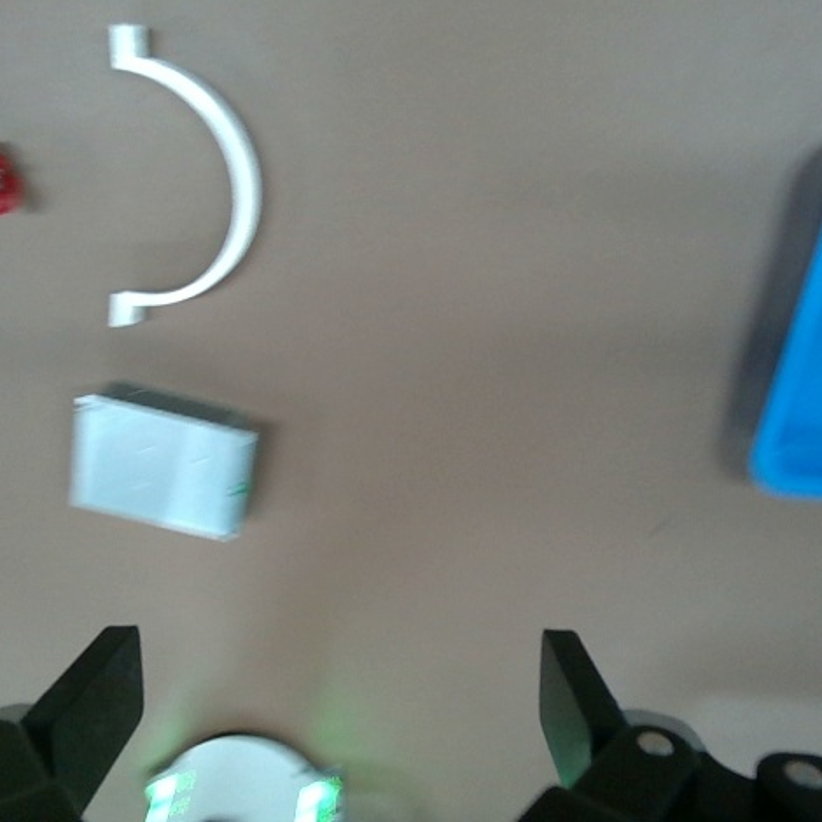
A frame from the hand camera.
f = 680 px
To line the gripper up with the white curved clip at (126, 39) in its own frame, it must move 11 inches up.
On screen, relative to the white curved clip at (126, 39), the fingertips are lower.
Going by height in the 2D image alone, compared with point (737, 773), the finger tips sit higher.
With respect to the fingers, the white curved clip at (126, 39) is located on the left.
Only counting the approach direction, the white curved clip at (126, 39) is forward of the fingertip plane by 11 inches.
